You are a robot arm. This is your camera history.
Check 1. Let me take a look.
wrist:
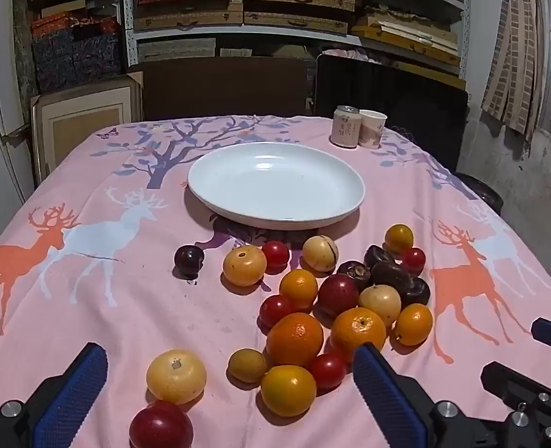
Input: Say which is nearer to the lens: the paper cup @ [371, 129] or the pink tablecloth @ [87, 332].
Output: Should be the pink tablecloth.
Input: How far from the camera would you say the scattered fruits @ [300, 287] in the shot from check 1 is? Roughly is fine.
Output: It's about 10 in away.
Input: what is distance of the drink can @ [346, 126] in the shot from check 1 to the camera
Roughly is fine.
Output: Close to 25 in.
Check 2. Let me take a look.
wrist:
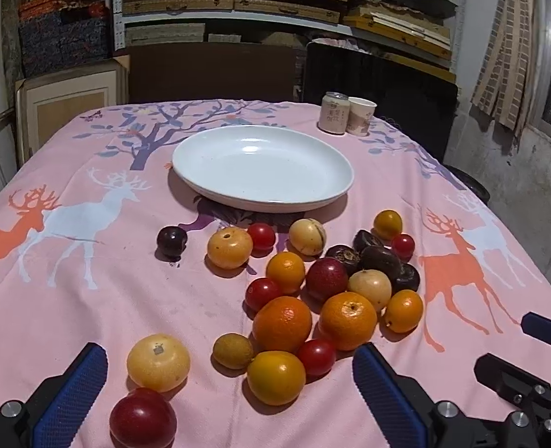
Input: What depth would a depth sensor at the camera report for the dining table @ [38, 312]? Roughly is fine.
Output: The camera is 8 in from the dining table @ [38, 312].
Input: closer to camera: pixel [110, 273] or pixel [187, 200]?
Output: Pixel [110, 273] is nearer the lens.
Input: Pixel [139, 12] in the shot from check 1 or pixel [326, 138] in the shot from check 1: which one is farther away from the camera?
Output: I'd go with pixel [139, 12] in the shot from check 1.
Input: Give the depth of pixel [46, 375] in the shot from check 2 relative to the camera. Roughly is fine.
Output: It's about 6 in away.
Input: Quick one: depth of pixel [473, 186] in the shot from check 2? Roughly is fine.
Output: I'd say 56 in.
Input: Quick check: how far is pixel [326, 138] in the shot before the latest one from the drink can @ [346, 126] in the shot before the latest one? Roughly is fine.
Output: roughly 3 in
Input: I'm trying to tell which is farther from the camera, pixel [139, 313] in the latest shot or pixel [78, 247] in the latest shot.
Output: Pixel [78, 247] in the latest shot sits farther back.
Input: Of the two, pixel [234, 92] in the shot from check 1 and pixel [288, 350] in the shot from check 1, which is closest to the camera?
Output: Pixel [288, 350] in the shot from check 1 is nearer.
